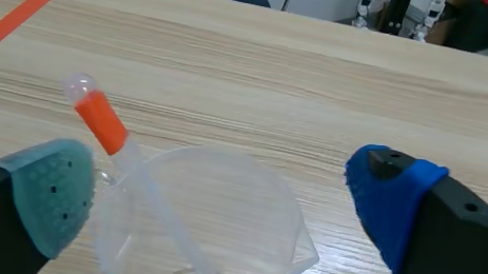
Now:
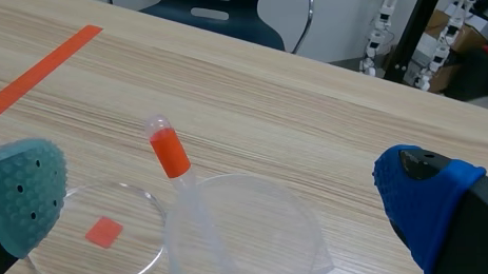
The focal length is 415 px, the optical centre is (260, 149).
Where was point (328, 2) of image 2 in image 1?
out of view
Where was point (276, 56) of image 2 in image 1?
[254, 12]
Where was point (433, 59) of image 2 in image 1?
[428, 14]
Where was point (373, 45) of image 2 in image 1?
[365, 3]
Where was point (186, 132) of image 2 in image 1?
[152, 102]
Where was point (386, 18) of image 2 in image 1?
out of view
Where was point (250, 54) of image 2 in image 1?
[225, 11]
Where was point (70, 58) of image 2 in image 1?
[18, 27]
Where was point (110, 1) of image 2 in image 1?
out of view
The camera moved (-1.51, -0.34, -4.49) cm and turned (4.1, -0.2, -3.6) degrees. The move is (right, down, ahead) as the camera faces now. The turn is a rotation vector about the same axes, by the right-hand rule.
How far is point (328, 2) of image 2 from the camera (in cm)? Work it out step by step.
In image 1: out of view, so can't triangulate
Depth by eye ≈ 179.1 cm
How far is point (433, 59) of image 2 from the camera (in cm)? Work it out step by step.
In image 1: (428, 14)
Lens distortion: small
Corrected for the turn = (428, 14) rotated by (-4.1, 0.2, 3.6) degrees = (433, 57)
Shift in y = 57 - 59 = -2 px, too small to triangulate
Depth by eye ≈ 176.1 cm
